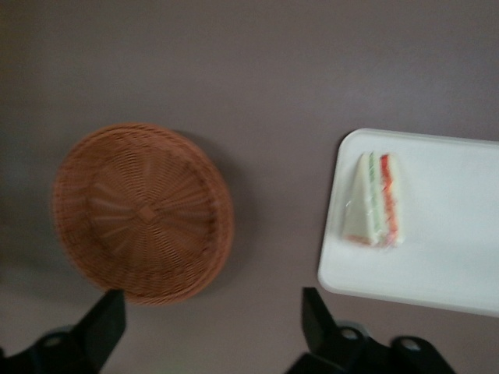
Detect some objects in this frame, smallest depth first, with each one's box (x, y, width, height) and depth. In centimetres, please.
1. white tray: [318, 129, 181, 187], 47.2 cm
2. brown wicker basket: [53, 123, 181, 182], 50.1 cm

